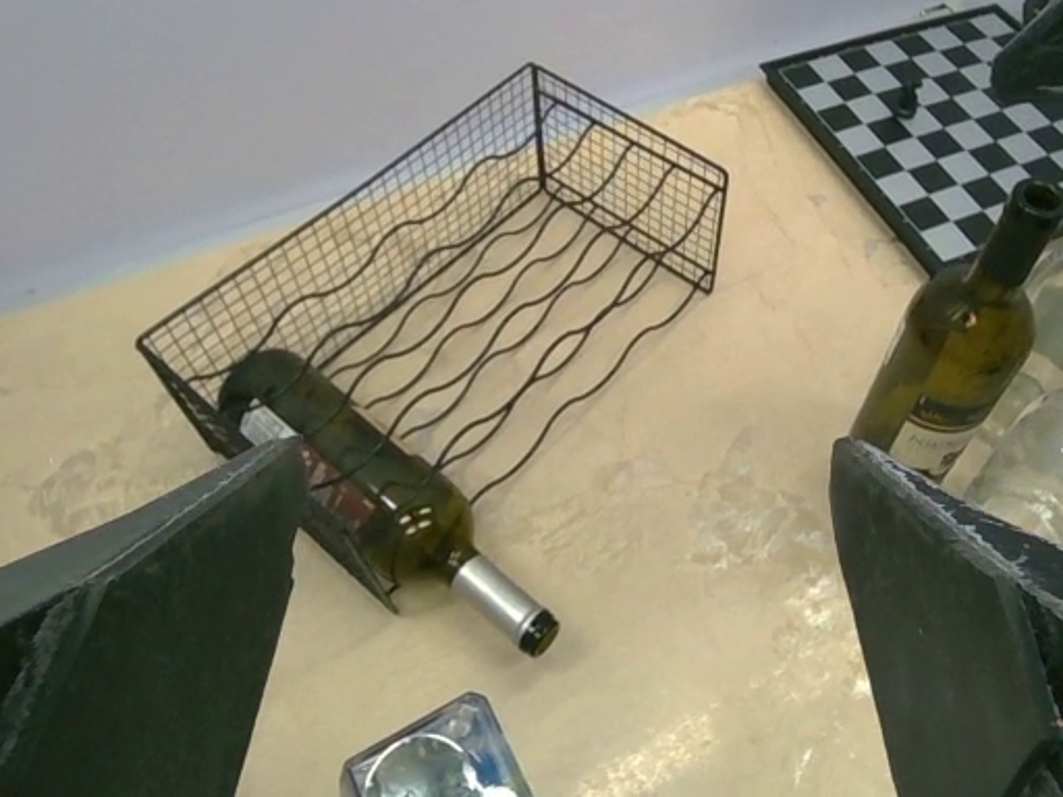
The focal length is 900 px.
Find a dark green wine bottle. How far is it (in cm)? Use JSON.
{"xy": [397, 501], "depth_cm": 56.9}
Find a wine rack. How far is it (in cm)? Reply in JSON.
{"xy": [470, 293], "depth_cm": 76.9}
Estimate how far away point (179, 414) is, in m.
0.691
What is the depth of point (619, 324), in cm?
75.3
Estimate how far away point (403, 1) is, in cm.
74.5
